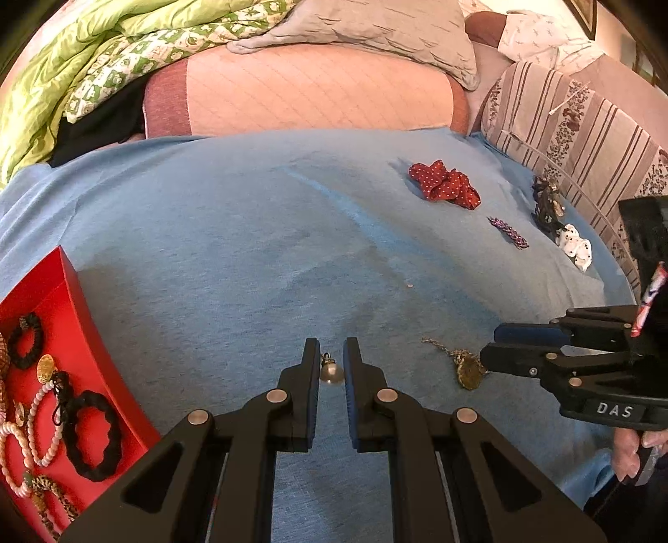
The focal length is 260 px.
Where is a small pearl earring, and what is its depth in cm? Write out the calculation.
Location: (331, 371)
Edges: (332, 358), (332, 384)
Apparent size = 384 - 358 = 26 px
Real size ~ 1.3 cm
Distance = focal length * real size / apparent size = 260 * 1.3 / 26 = 13.0 cm
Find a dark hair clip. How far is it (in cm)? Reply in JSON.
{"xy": [545, 205], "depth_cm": 33.8}
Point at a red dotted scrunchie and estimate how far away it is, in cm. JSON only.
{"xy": [444, 183], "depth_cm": 28.2}
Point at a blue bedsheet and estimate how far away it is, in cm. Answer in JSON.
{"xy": [250, 250], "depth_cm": 20.3}
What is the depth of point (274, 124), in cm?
42.0
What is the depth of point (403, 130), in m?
0.53
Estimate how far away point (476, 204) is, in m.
0.29
